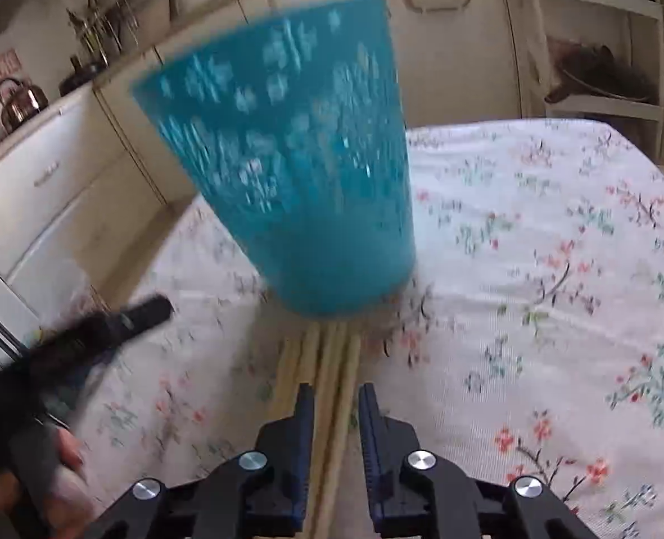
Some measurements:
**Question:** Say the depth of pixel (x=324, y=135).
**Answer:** 124 mm

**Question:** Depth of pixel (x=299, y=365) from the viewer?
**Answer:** 181 mm

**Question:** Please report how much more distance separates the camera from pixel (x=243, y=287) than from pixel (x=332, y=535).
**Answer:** 135 mm

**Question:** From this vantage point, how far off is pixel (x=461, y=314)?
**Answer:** 174 mm

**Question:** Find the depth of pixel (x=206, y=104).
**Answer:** 109 mm

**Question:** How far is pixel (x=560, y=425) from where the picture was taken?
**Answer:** 113 mm

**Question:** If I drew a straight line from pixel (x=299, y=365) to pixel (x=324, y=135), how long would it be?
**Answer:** 118 mm

